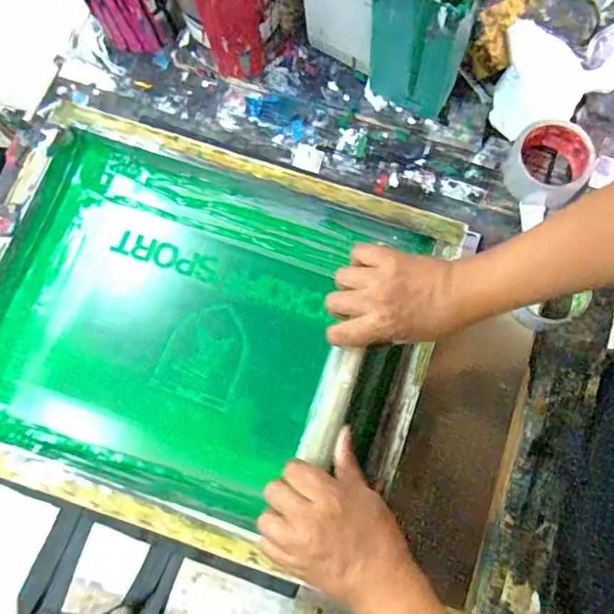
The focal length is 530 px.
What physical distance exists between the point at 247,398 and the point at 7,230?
32.2 centimetres

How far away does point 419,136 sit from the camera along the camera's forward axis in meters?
0.642

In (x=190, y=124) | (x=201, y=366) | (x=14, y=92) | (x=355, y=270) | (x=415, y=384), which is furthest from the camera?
(x=14, y=92)

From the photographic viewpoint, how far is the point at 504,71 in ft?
1.992

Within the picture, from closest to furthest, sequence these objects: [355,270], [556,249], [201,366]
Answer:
[556,249] < [355,270] < [201,366]

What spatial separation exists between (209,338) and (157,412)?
0.096 meters

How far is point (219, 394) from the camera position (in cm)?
60.6

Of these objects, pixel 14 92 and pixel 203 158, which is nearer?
pixel 203 158

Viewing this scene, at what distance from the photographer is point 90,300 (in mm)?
639

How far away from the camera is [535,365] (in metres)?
0.581

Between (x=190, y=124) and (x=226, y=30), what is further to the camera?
(x=190, y=124)

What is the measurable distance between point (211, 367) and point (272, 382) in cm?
7.1

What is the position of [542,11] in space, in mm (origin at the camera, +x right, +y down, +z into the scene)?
(306, -383, 654)

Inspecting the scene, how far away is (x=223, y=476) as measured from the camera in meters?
0.581

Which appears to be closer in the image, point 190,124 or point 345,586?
point 345,586

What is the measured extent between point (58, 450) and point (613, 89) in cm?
76.3

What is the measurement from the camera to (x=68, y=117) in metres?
0.652

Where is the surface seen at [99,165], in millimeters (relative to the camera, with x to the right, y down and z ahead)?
(-247, -173, 674)

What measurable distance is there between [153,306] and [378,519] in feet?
1.138

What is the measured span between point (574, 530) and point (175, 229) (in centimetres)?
54.8

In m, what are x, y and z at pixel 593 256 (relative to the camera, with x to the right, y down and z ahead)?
(0.225, -0.040, 0.396)

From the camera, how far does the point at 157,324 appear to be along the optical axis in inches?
24.69

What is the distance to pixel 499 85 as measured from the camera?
61.3 cm
